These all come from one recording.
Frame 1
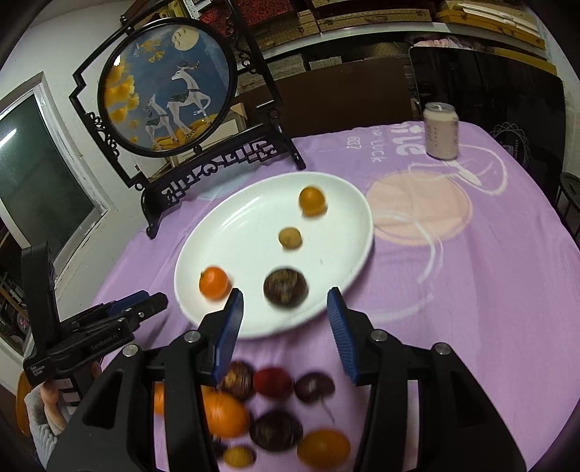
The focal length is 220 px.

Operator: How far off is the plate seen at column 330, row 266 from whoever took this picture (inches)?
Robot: 9.0 in
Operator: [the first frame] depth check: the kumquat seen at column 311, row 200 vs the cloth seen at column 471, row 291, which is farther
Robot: the kumquat
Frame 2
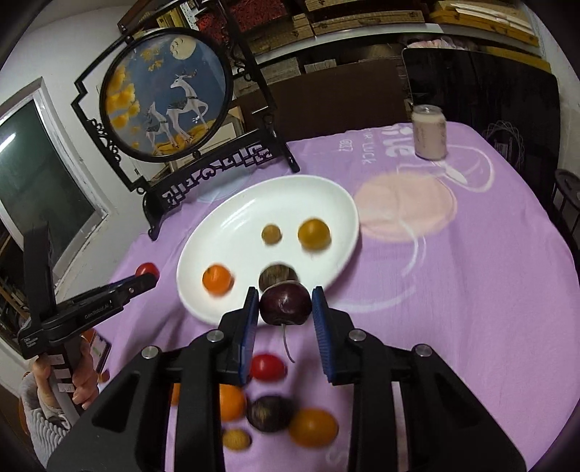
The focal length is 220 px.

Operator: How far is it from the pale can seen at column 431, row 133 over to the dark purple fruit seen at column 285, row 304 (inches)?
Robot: 14.3 in
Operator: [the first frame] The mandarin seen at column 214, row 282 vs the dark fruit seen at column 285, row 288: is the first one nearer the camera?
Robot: no
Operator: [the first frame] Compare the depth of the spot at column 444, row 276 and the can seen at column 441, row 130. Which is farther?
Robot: the can seen at column 441, row 130
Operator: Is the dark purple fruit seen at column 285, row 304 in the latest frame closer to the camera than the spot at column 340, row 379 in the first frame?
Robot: yes
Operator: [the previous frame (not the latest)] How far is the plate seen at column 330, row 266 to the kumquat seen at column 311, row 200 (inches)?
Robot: 3.7 in
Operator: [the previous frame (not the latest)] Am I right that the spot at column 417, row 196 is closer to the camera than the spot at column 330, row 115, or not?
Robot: yes
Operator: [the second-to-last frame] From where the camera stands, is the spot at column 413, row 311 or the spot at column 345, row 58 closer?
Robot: the spot at column 413, row 311
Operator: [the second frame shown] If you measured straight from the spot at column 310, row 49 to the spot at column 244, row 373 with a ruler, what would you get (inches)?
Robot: 48.3 in
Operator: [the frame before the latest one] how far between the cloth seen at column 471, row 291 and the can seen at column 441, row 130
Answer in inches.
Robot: 10.1 in
